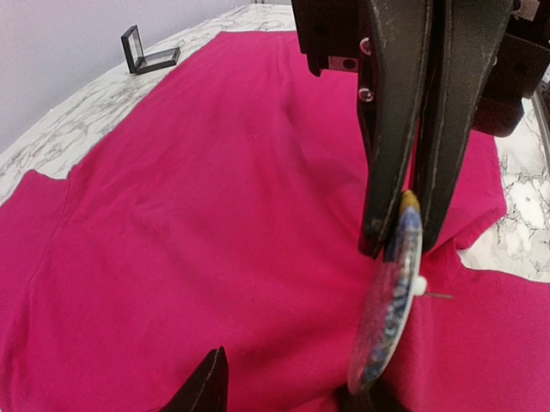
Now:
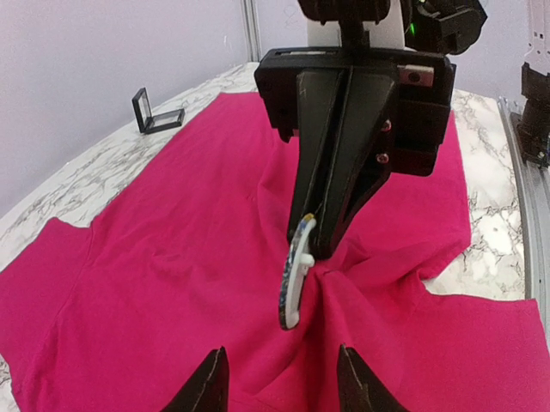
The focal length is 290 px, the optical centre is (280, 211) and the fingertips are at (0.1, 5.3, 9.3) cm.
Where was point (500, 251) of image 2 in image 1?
[533, 224]
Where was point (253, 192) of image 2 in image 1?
[257, 131]
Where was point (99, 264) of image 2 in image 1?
[75, 221]
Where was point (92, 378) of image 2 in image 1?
[66, 360]
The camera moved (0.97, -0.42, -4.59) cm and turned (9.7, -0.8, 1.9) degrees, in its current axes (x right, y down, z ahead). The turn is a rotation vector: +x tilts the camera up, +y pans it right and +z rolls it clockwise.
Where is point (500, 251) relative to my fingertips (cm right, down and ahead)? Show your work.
Same point in image 1: (533, 224)
Lens distortion: too large to triangulate
Estimated depth ≈ 22.4 cm
Right of the camera ≈ 21.4 cm
Down from the camera ≈ 3.8 cm
Offset = (right, down, depth) − fingertips = (21.4, 3.8, 22.4) − (0.1, 5.3, 9.3) = (21.3, -1.5, 13.1) cm
Would closing now pinch that exact spot? no
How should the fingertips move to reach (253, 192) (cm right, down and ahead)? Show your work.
Same point in image 1: (257, 131)
Lens distortion: small
Corrected for the turn = (257, 131) rotated by (-9.7, 0.8, -1.9) degrees = (260, 183)
Shift in y = 183 − 192 = -9 px, too small to triangulate
Estimated depth ≈ 31.8 cm
Right of the camera = (x − centre x) × depth ÷ focal length = (253 − 280) × 31.8 ÷ 290 = -3.0 cm
Down from the camera = (y − centre y) × depth ÷ focal length = (192 − 211) × 31.8 ÷ 290 = -2.1 cm
Offset = (right, down, depth) − fingertips = (-3.0, -2.1, 31.8) − (0.1, 5.3, 9.3) = (-3.1, -7.4, 22.5) cm
Would closing now pinch that exact spot? no
